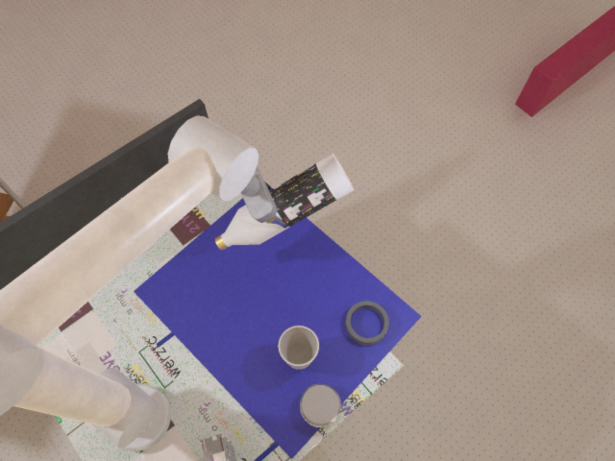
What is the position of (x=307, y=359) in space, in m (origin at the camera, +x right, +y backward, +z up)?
(-0.001, -1.207, -0.283)

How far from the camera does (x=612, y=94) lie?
2375 millimetres

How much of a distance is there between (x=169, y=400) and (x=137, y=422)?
0.180m

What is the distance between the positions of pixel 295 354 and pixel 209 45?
175.6cm

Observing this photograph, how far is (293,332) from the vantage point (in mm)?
1169

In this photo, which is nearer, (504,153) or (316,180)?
(316,180)

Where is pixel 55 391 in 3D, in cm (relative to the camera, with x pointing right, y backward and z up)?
(-32.8, -71.5, -20.9)

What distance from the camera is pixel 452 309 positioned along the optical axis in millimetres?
1949

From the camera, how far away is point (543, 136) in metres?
2.278

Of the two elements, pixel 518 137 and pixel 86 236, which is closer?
pixel 86 236

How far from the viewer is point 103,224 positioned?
71.2cm

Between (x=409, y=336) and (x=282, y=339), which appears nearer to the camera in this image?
(x=282, y=339)

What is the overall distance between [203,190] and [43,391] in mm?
345

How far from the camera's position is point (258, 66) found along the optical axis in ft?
8.029

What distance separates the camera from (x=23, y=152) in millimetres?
2247

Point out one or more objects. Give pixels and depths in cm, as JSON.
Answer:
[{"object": "can", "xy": [320, 405], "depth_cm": 113.4}, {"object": "cup", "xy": [298, 347], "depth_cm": 121.9}]

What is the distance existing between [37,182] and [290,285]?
140.0 cm

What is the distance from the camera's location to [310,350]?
120.8 centimetres
